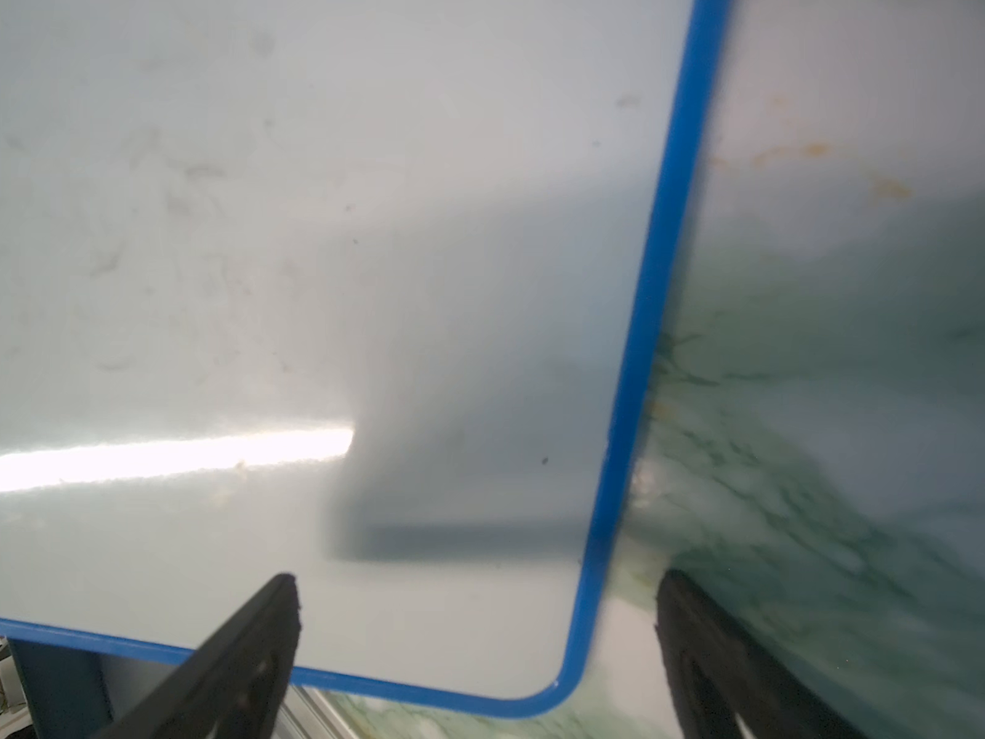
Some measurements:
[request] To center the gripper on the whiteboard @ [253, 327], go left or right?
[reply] left
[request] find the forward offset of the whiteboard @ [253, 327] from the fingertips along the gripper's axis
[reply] 3.4 cm
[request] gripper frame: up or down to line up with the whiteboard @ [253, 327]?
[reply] up
